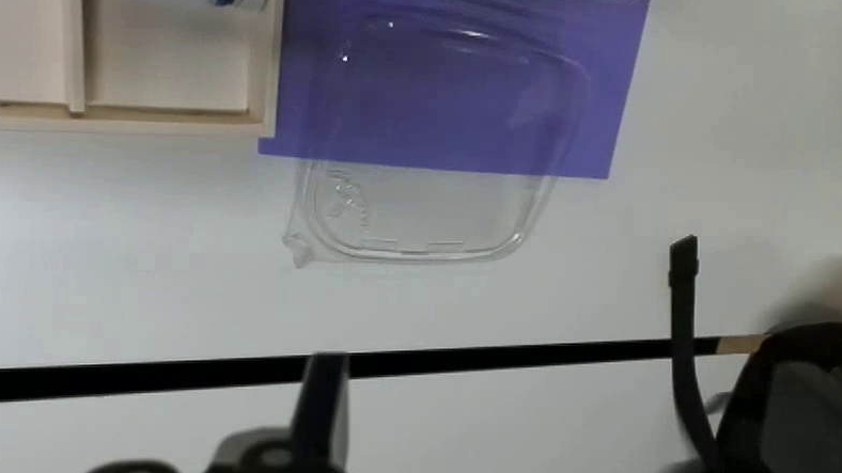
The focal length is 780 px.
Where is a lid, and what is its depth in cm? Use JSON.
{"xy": [484, 126], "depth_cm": 48.6}
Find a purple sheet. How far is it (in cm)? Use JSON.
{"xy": [437, 115], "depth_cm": 46.6}
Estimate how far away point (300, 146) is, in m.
0.428
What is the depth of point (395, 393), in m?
0.524
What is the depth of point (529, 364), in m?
0.581
